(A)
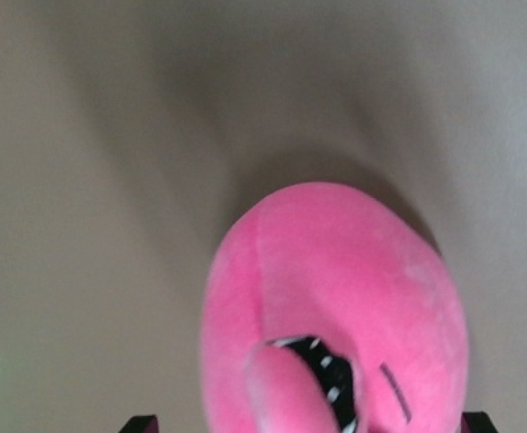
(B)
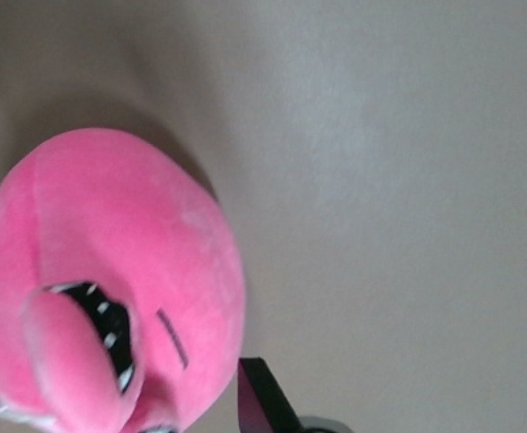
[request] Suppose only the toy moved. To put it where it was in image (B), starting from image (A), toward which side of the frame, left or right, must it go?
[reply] Left.
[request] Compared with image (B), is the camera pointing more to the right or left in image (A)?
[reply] Left.
